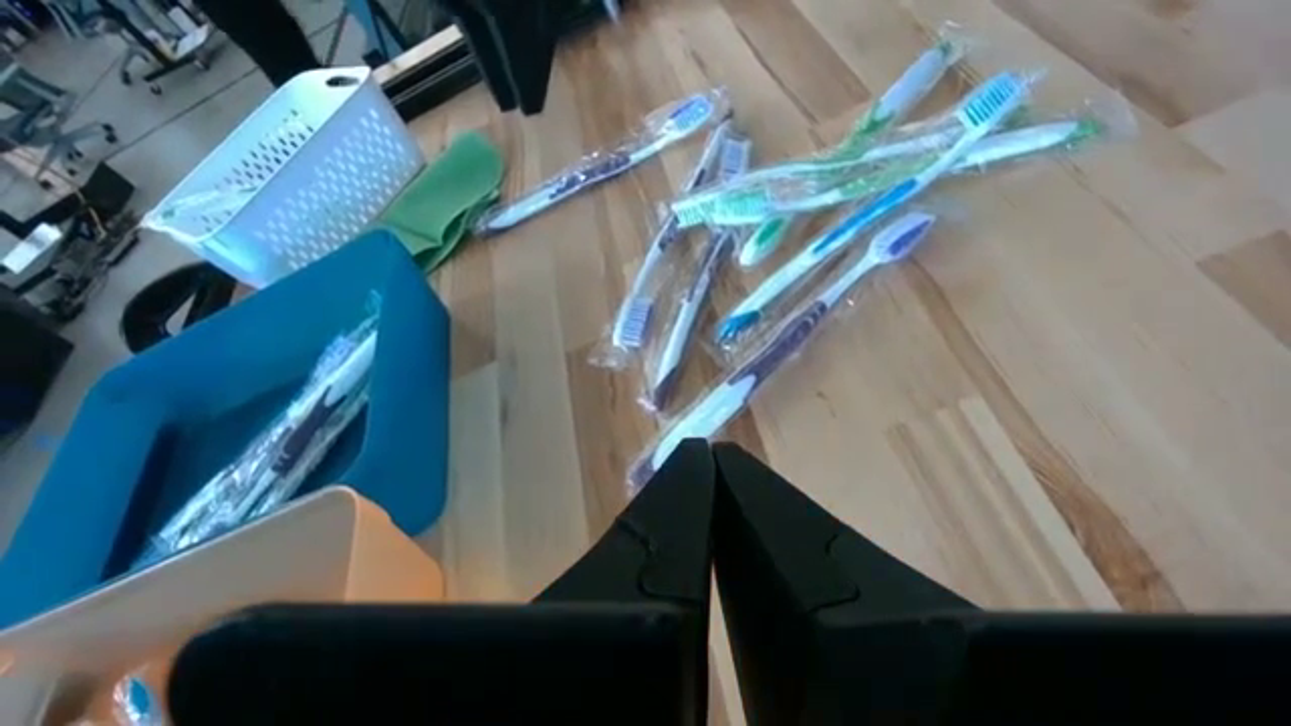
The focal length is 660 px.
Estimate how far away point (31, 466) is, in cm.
266.0
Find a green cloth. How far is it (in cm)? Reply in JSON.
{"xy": [446, 198], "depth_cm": 50.5}
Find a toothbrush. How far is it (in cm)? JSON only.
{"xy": [719, 406], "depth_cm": 29.2}
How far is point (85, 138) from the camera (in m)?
4.683
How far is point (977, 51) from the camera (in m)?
0.370
